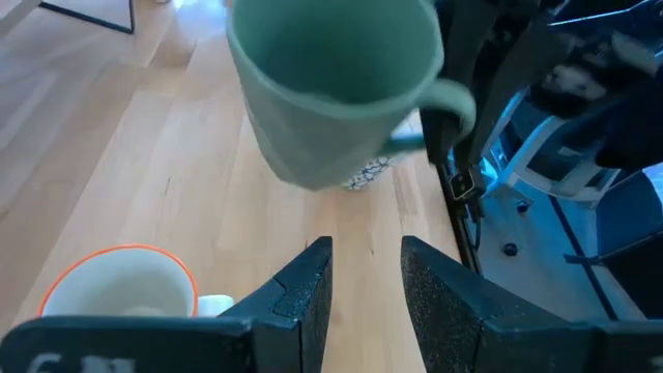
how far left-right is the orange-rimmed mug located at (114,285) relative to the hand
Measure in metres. 0.172 m to the left
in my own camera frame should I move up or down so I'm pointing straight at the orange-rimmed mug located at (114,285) down
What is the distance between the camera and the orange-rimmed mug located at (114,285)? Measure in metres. 0.244 m
